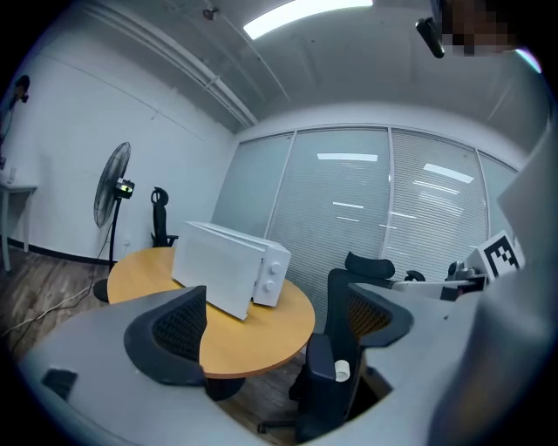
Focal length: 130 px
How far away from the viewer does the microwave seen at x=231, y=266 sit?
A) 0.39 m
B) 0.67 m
A) 0.39 m
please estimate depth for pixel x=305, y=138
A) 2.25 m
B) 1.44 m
B) 1.44 m
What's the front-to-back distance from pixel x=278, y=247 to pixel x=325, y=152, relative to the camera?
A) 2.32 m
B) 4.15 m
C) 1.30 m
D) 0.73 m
D) 0.73 m
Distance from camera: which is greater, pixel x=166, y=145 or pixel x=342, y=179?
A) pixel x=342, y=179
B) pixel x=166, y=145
B) pixel x=166, y=145
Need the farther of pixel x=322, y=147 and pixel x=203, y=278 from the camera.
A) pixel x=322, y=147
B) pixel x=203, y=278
A) pixel x=322, y=147
